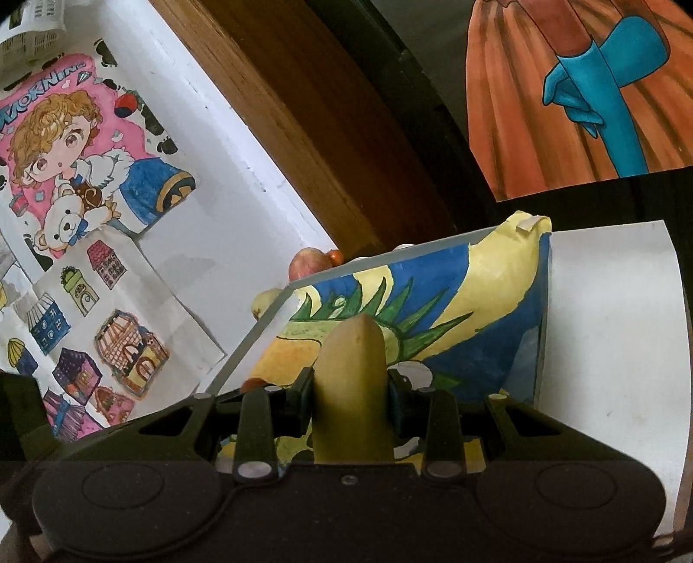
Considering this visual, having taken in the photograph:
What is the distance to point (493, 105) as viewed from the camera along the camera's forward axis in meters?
0.413

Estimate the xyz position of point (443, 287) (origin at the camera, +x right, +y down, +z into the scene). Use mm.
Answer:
(88, -11, 301)

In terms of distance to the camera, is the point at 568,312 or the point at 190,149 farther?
the point at 190,149

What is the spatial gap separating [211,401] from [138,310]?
1.188ft

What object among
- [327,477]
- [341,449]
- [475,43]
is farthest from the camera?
[475,43]

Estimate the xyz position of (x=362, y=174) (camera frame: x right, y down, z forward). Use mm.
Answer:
(17, -181, 447)

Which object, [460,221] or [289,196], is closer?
[289,196]

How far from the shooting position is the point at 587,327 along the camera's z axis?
174 mm

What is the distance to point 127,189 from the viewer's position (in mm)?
348

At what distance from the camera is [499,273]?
259 millimetres

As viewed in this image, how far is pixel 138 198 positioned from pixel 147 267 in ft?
0.324

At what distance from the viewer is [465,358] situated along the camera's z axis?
21.8cm

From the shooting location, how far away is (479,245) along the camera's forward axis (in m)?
0.277

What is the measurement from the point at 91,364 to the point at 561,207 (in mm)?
769

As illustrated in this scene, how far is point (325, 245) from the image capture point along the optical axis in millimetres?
524

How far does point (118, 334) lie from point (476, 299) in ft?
1.353

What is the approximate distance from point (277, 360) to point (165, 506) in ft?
1.151

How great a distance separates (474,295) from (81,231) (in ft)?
1.529

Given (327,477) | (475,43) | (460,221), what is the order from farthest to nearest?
1. (460,221)
2. (475,43)
3. (327,477)

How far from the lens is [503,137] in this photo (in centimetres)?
44.4

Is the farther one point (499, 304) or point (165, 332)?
point (165, 332)

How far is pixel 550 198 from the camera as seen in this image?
0.479 metres

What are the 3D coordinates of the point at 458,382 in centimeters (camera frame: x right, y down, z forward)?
(7.3, 5.6, 20.4)
